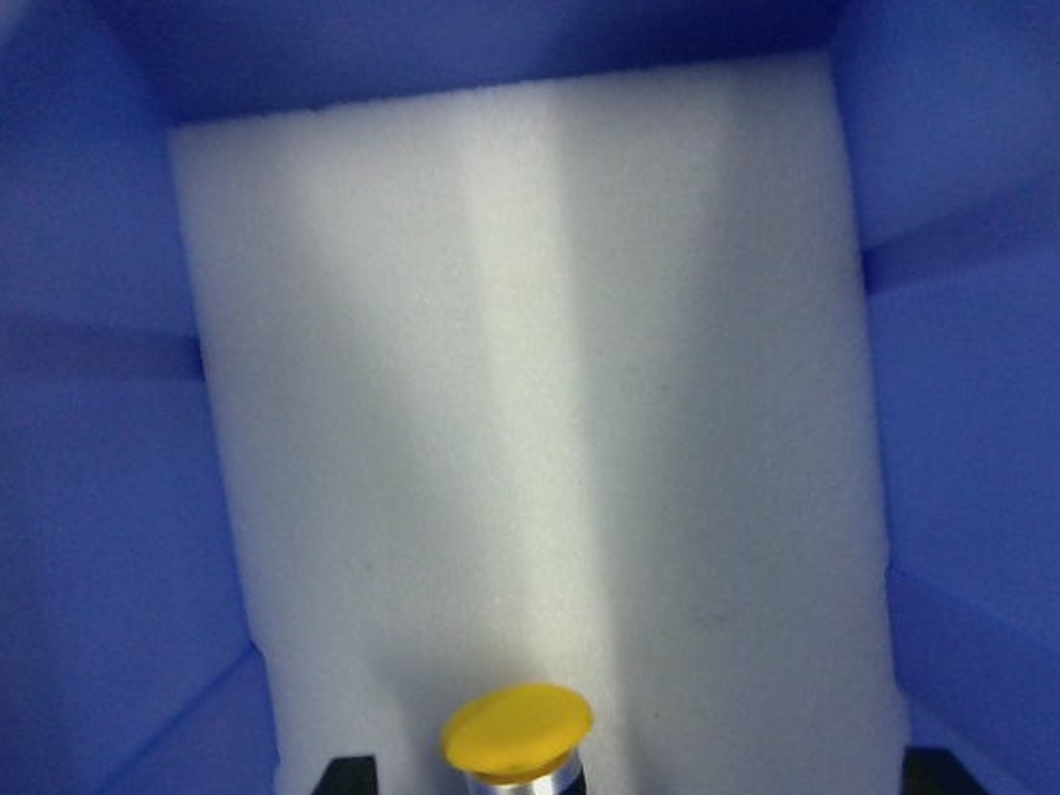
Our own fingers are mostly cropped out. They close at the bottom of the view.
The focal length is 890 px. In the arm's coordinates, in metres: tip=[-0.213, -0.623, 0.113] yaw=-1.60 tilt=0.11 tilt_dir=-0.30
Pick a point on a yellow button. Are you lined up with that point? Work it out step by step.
Yellow button: at (515, 734)
Where the gripper would land: (607, 670)
Gap right in the picture ≈ -0.024 m
Gap up in the picture ≈ -0.010 m
Picture right, in the arm's axes = (cos(yaw), sin(yaw)) = (cos(-1.60), sin(-1.60)) = (-0.029, -1.000)
Picture up, in the arm's axes = (-sin(yaw), cos(yaw)) = (1.000, -0.029)
Move = gap right × picture right + gap up × picture up = -0.024 × (-0.029, -1.000) + (-0.010) × (1.000, -0.029) = (-0.009, 0.024) m
Target = tip + move = (-0.213, -0.623) + (-0.009, 0.024) = (-0.222, -0.599) m
Length of the move = √((-0.009)² + 0.024²) = 0.026 m
Lined up (within 0.02 m)? 0.026 ≥ 0.02, so no
